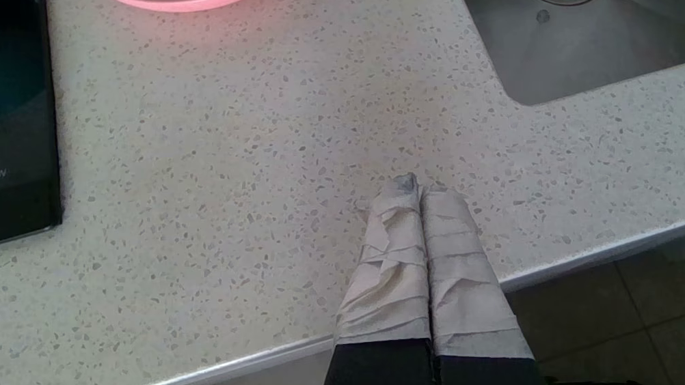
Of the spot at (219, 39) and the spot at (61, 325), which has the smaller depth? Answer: the spot at (61, 325)
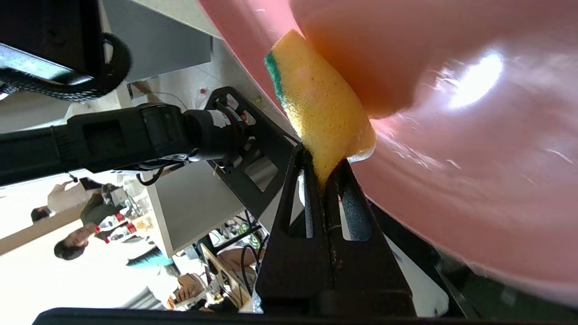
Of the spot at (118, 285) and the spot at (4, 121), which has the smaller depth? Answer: the spot at (4, 121)
